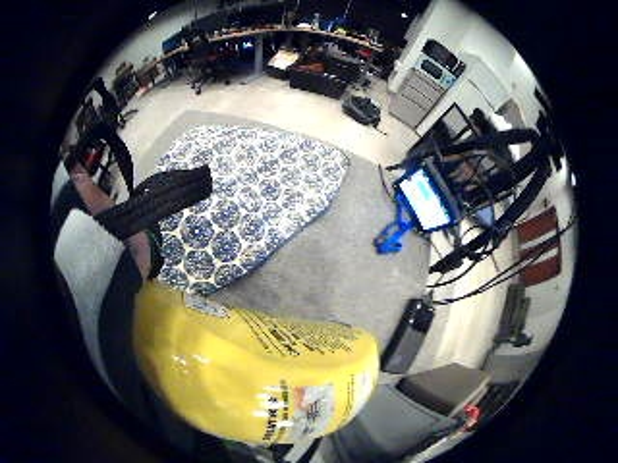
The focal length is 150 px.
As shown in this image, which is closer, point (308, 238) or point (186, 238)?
point (186, 238)

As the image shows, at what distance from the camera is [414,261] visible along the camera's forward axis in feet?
0.87

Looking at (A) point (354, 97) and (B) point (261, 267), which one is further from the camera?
(A) point (354, 97)

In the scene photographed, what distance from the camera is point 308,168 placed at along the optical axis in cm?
24.7

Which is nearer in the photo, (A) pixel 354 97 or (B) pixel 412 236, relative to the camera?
(B) pixel 412 236

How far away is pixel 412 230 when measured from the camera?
284 millimetres

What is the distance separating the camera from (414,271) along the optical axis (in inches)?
10.24

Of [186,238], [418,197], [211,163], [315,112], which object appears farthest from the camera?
[315,112]

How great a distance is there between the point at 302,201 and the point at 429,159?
0.806 feet

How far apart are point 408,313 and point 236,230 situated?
1.087 ft

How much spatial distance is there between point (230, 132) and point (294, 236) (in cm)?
22.0

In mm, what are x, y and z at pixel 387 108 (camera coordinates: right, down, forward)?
(946, -1468, 1427)

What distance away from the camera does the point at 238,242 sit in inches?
6.97

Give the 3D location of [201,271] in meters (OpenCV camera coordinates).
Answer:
(-0.138, 0.060, 0.147)

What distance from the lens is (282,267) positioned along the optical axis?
0.710ft

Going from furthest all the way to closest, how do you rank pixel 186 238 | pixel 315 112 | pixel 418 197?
pixel 315 112 > pixel 418 197 > pixel 186 238

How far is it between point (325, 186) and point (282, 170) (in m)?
0.08

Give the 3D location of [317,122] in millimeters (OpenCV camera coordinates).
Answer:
(34, -840, 1065)

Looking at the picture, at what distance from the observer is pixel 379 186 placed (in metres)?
0.30

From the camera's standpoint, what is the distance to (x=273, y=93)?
3.647 feet

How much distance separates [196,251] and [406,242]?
0.36 m

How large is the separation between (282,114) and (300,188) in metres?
1.18

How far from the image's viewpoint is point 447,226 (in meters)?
0.21
